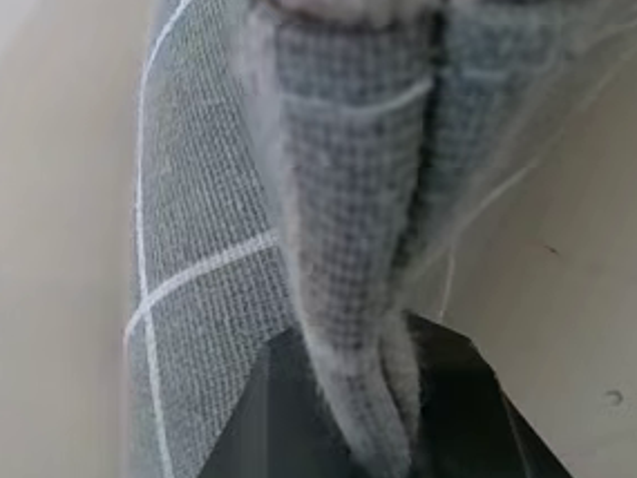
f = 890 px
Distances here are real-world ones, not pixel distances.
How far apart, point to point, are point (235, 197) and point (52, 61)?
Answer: Between point (235, 197) and point (52, 61), the distance is 4.4 inches.
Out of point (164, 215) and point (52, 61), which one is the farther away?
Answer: Of point (164, 215) and point (52, 61), the camera is farther from point (52, 61).
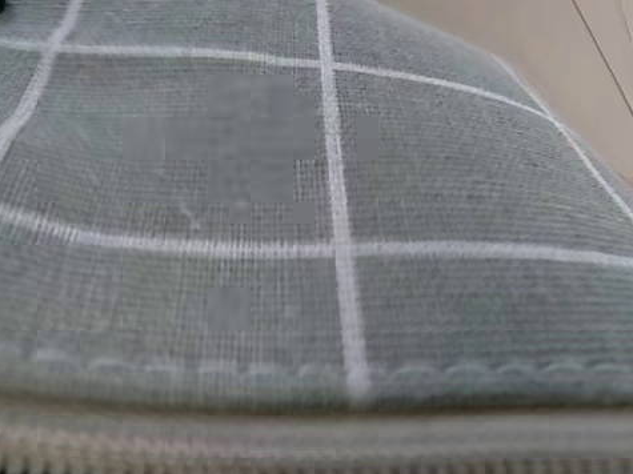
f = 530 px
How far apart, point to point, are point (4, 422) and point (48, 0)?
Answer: Between point (4, 422) and point (48, 0), the distance is 2.6 inches.
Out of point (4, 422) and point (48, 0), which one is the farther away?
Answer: Of point (4, 422) and point (48, 0), the camera is farther from point (48, 0).
